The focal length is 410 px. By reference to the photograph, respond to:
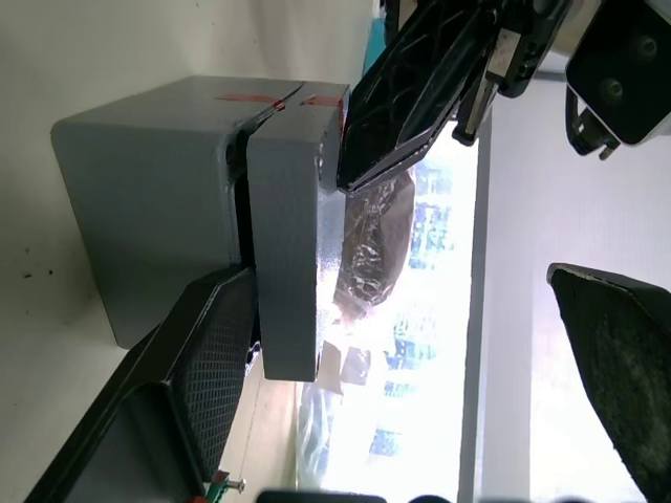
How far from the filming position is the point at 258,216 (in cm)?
9.1

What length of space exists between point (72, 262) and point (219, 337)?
0.152ft

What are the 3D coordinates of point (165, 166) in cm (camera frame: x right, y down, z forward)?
(-3.5, -1.7, 8.3)

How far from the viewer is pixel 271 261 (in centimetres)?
9.6

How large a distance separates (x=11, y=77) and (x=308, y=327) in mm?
81

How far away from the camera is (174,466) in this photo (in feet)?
0.212

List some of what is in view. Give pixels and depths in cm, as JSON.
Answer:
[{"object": "grey box", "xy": [147, 211], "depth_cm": 8.9}]

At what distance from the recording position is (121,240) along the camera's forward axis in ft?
0.307

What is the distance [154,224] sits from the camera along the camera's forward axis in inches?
3.55

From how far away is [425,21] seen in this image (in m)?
0.117

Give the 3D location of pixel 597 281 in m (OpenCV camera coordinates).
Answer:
(0.052, 0.007, 0.080)

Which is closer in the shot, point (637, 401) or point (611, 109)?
point (637, 401)

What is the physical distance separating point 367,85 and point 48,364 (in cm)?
10.8

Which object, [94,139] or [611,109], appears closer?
[94,139]

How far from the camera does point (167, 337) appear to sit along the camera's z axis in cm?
6.4

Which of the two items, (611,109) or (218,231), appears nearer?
(218,231)

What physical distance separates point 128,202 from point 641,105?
157 millimetres

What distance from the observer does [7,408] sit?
8.3cm
